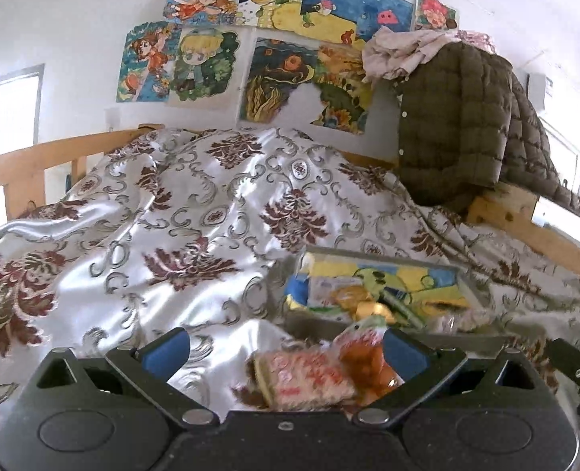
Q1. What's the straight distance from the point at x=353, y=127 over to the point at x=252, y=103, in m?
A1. 0.443 m

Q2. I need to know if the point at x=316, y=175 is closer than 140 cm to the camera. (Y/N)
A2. Y

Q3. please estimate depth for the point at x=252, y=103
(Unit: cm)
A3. 115.7 cm

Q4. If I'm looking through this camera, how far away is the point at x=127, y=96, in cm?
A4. 106.6 cm

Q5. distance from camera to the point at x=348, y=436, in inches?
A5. 1.9 in

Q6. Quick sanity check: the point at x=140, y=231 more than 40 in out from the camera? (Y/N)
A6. N

